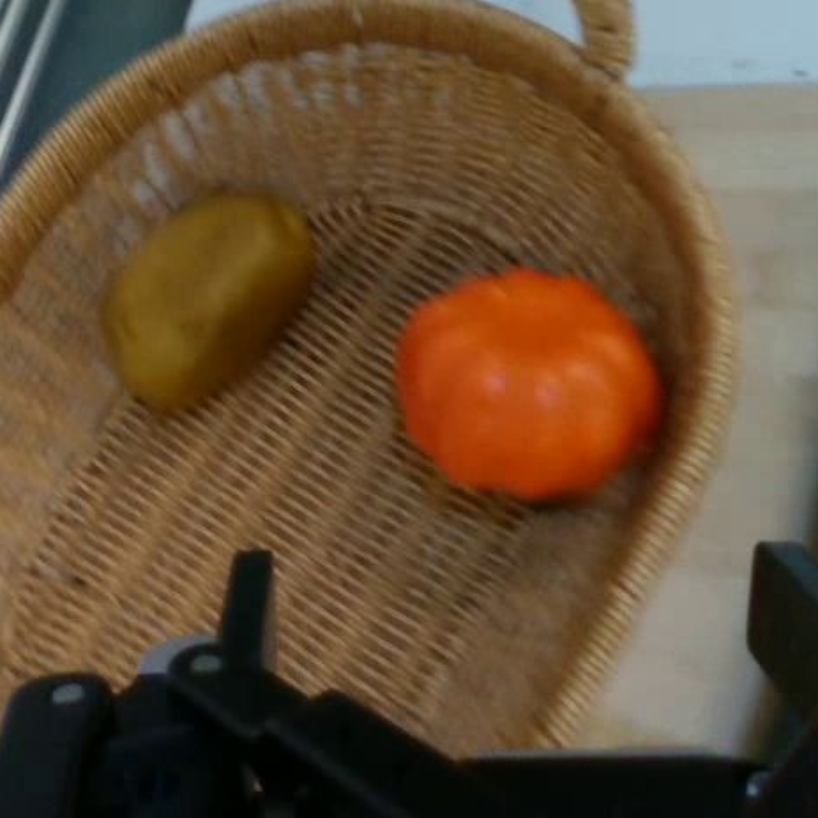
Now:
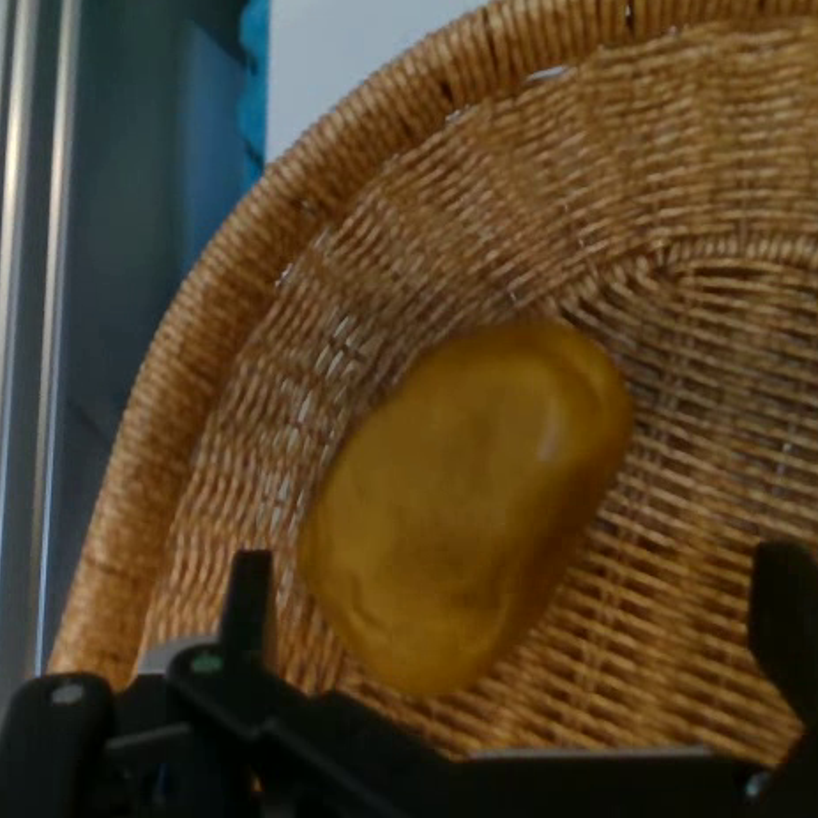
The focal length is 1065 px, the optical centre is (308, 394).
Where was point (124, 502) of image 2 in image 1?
[0, 229]
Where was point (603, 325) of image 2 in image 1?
[326, 230]
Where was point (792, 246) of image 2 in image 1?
[437, 204]
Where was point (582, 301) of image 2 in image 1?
[319, 214]
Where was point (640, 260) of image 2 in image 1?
[356, 197]
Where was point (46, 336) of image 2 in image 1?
out of view
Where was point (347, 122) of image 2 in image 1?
[192, 43]
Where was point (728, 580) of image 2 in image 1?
[351, 383]
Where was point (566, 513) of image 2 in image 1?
[255, 293]
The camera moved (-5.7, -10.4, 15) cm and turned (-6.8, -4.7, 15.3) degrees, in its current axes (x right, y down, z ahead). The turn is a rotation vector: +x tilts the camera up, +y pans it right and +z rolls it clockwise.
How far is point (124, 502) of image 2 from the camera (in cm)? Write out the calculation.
Match in image 1: (0, 229)
Lens distortion: small
Corrected for the turn = (0, 229) rotated by (6.8, 4.7, -15.3) degrees = (37, 180)
Parallax in y = 180 − 502 = -322 px
Pixels from centre = 180 − 394 = -214 px
Depth = (focal length × move down − pixels from centre × move ahead) / parallax = (1065 × (-10.4) − (-214) × 15) / (-322) = (-11076 − (-3210)) / (-322) = -7866 / (-322) = 24.4 cm
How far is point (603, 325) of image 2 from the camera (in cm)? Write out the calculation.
Match in image 1: (326, 230)
Lens distortion: small
Corrected for the turn = (326, 230) rotated by (6.8, 4.7, -15.3) degrees = (352, 88)
Parallax in x = 352 − 603 = -251 px
Pixels from centre = 352 − 308 = 44 px
Depth = (focal length × move right − pixels from centre × move ahead) / parallax = (1065 × (-5.7) − 44 × 15) / (-251) = (-6070.5 − 660) / (-251) = -6730.5 / (-251) = 26.8 cm
